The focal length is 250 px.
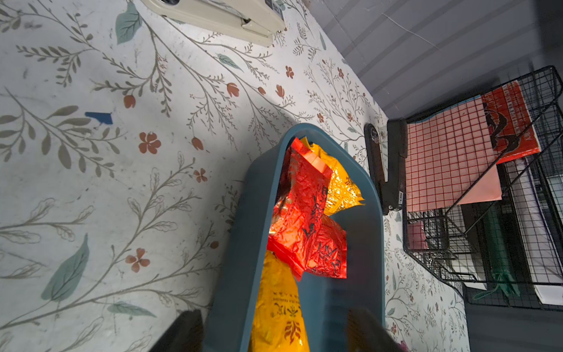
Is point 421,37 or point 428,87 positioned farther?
point 428,87

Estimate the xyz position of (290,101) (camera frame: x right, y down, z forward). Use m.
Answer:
(0.011, -0.087, 0.313)

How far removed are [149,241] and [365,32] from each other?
46.9cm

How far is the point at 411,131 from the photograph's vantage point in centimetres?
56.2

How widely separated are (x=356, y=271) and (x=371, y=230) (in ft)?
0.144

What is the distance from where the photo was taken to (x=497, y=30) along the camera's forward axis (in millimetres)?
430

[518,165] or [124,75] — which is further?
[518,165]

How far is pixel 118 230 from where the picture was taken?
0.501 feet

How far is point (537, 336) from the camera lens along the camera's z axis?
1.887 ft

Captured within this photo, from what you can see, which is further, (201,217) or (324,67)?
(324,67)

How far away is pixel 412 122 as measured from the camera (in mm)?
572

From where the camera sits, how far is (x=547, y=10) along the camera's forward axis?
40.1 centimetres

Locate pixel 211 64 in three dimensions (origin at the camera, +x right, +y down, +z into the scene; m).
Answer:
(-0.068, -0.100, 0.236)

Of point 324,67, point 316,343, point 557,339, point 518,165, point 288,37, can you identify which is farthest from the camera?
point 557,339

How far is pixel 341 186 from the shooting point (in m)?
0.257

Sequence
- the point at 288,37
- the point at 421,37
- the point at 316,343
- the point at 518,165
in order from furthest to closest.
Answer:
1. the point at 518,165
2. the point at 421,37
3. the point at 288,37
4. the point at 316,343

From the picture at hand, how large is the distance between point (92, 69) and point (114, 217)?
96mm

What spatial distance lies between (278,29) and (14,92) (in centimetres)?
23.9

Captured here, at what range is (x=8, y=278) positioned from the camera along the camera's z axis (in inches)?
4.54

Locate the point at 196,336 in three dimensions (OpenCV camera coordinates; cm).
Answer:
(-3.2, 5.6, 8.8)

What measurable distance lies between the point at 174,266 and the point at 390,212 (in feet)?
1.270

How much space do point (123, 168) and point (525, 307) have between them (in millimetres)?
857

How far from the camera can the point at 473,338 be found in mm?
636
